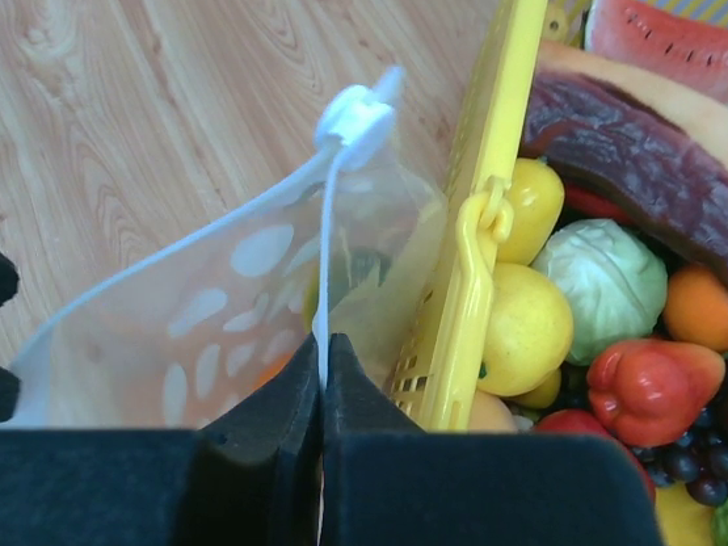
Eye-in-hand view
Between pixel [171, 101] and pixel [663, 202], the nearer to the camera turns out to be pixel [663, 202].
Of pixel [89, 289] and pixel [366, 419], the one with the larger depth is pixel [89, 289].
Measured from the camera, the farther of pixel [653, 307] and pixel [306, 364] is pixel [653, 307].
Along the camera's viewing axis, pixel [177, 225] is 415 mm out.
